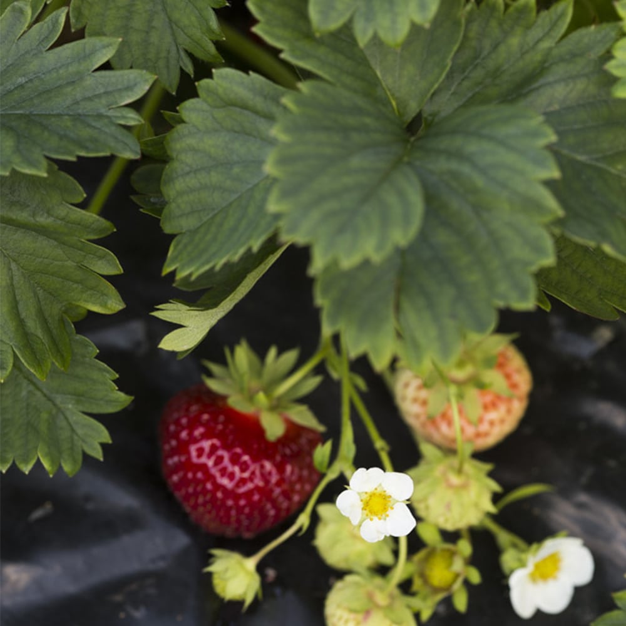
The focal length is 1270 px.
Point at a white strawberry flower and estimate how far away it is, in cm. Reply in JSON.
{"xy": [378, 503], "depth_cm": 28.1}
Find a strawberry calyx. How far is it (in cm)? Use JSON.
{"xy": [265, 387], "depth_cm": 33.4}
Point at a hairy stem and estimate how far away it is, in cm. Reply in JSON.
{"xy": [120, 161], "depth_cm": 33.7}
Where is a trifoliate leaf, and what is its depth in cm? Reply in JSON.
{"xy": [454, 242], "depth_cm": 23.5}
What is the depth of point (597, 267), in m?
0.272
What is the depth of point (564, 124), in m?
0.253
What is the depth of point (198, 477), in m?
0.331
